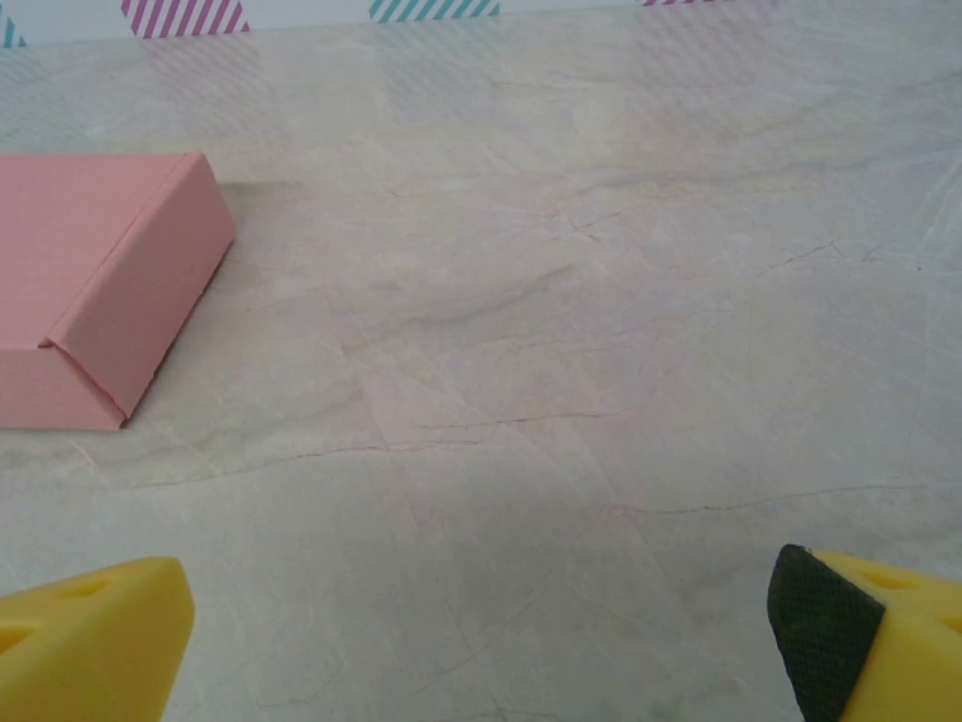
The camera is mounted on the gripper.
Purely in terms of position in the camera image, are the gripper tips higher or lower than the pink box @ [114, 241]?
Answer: lower
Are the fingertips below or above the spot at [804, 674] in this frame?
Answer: above
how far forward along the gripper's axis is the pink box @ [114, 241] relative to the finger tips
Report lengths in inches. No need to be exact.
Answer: 5
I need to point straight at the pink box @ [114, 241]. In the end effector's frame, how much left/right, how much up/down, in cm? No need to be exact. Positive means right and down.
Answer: -13, -2
